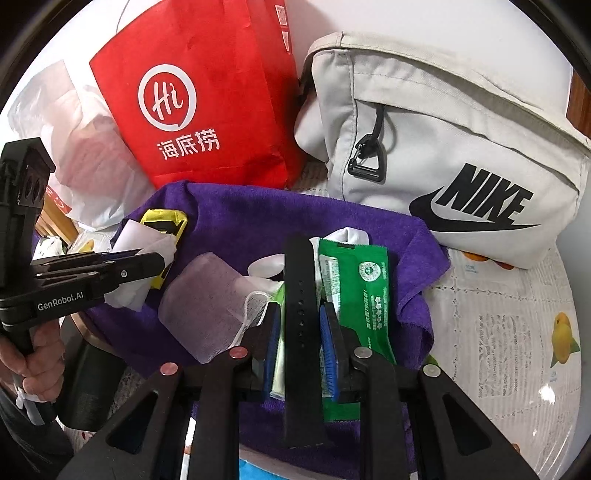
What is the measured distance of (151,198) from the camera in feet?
0.859

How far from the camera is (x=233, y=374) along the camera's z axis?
0.064 meters

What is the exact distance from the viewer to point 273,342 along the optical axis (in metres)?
0.088

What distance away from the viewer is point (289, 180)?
0.259 m

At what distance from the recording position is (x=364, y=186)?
7.40 inches

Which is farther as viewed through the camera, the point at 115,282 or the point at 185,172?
the point at 185,172

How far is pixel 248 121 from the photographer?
7.61 inches

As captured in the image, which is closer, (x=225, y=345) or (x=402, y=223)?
(x=225, y=345)

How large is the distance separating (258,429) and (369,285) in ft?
0.435

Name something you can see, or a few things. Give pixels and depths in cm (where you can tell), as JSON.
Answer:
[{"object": "grey Nike bag", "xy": [443, 147], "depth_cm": 13.1}, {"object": "black strap", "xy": [300, 295], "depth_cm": 13.0}, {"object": "green packet", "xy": [360, 295], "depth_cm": 14.5}, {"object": "white mesh bag", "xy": [207, 291]}]

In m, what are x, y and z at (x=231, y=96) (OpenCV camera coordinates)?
(-0.066, -0.146, 0.171)

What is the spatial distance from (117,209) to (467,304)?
1.554 feet

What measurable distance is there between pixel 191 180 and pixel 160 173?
0.061 m

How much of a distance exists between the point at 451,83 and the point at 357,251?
6.11 inches

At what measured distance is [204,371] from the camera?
6.8 centimetres

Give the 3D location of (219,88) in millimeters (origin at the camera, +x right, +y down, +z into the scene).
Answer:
(-77, -153, 164)

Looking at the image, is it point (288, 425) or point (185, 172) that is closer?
point (288, 425)

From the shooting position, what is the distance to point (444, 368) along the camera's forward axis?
13.6cm
